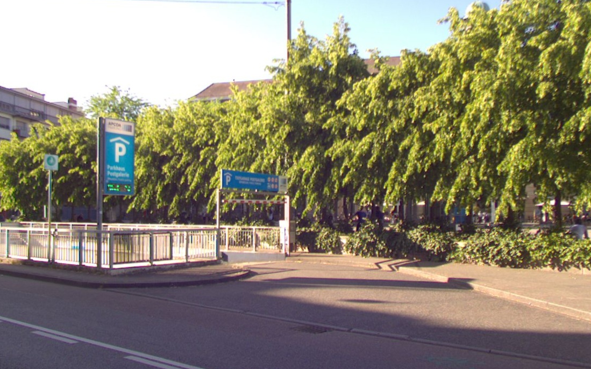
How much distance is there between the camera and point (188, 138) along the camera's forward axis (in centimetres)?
2724

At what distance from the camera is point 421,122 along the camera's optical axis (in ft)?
54.7

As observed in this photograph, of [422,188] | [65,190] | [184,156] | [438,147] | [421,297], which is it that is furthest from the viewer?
[65,190]

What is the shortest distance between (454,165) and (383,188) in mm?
2579

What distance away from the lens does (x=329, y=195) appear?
19.1 metres

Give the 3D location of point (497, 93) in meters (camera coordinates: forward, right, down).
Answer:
(13.63, 4.80, -2.12)

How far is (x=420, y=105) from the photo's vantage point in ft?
53.9

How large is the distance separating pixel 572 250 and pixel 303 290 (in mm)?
6948

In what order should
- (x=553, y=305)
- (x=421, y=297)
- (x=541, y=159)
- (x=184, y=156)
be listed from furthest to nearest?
1. (x=184, y=156)
2. (x=541, y=159)
3. (x=421, y=297)
4. (x=553, y=305)

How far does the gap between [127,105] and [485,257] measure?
45114 millimetres

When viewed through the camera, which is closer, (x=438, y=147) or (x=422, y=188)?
(x=438, y=147)

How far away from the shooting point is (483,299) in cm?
1031

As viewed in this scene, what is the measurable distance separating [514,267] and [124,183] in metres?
10.7

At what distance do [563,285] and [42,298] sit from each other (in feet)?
34.8

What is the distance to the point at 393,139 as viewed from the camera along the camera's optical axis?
57.1ft

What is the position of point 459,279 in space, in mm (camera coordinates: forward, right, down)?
(12534, 3664, 2089)

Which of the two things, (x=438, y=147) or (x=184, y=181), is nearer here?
(x=438, y=147)

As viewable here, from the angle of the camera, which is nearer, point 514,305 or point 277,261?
point 514,305

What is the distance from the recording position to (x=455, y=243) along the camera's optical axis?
1640 centimetres

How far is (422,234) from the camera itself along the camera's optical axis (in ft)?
56.6

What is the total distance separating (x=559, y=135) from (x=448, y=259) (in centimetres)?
463

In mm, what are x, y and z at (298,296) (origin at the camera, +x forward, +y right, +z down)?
(10783, 40, 2195)

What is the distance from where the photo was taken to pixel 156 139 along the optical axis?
28321 mm
